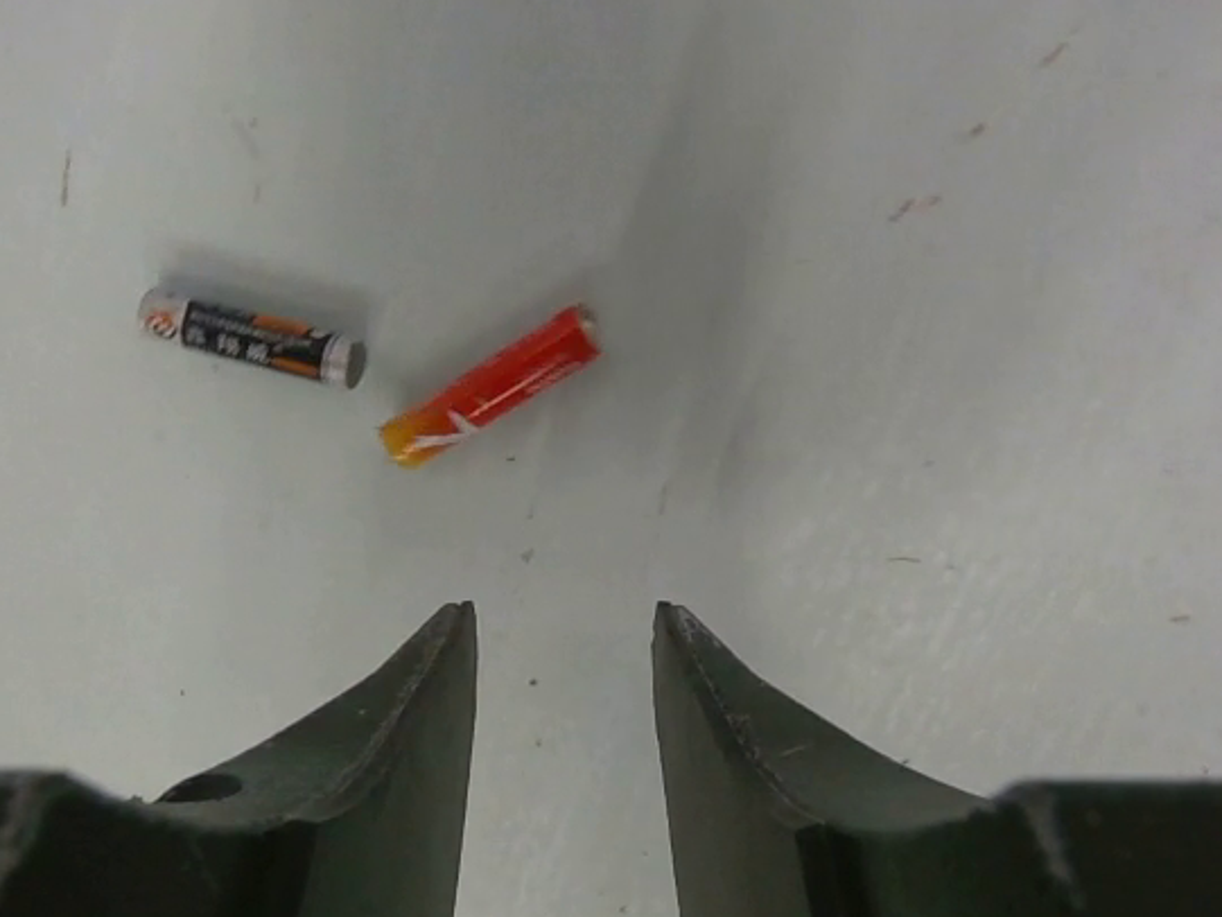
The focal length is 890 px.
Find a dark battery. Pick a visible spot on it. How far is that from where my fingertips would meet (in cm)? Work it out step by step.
Where the fingertips would meet: at (563, 620), depth ≈ 14.9 cm
Dark battery: at (254, 337), depth ≈ 16.1 cm
Ahead = object depth − fingertip depth = 16.1 − 14.9 = 1.2 cm
Right of the fingertips ≈ -5.7 cm
Down from the fingertips ≈ -5.0 cm
Straight-line distance = √(ahead² + right² + down²) = √(1.2² + (-5.7)² + (-5.0)²) = 7.7 cm
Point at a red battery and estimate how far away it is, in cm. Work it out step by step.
Position in the image: (493, 385)
Opposite edges: (391, 455), (592, 325)
Span in the image = √((592 − 391)² + (455 − 325)²) = 239 px
Physical span ≈ 4.5 cm
Depth = focal length × physical span / span in the image = 890 × 4.5 / 239 = 16.8 cm
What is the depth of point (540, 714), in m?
0.181
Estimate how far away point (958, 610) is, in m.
0.162
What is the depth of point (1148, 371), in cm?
14.7
